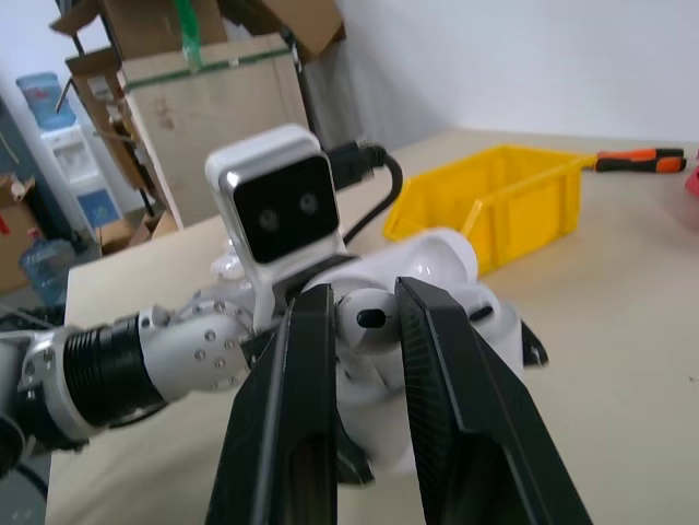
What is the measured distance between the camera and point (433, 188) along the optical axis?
0.48 m

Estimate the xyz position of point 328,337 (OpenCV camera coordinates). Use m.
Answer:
(-0.003, 0.013, 0.072)

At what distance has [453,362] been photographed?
6.6cm

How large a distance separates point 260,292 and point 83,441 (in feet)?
0.50

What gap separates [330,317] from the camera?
0.08 meters

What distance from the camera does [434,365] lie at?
0.07m

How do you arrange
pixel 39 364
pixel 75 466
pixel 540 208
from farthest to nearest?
1. pixel 540 208
2. pixel 75 466
3. pixel 39 364

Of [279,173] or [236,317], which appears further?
[236,317]

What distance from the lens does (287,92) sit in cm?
122.8

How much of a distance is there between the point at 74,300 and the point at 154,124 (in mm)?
658

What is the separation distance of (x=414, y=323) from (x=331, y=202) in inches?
4.48

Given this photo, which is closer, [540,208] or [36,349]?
[36,349]

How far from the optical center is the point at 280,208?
177mm

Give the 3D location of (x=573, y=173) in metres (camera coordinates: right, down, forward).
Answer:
(0.222, -0.084, 0.413)

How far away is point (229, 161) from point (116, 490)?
23.3 cm

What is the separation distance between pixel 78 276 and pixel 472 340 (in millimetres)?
739

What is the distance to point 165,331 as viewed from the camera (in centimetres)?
24.0

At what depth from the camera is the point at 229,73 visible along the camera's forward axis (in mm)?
1136

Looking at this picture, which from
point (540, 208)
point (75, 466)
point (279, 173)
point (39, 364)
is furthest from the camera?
point (540, 208)

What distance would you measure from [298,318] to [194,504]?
9.17 inches

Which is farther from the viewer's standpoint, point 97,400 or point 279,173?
point 97,400

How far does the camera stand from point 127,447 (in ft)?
0.99

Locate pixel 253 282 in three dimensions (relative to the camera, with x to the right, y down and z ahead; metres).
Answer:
(-0.041, 0.010, 0.197)
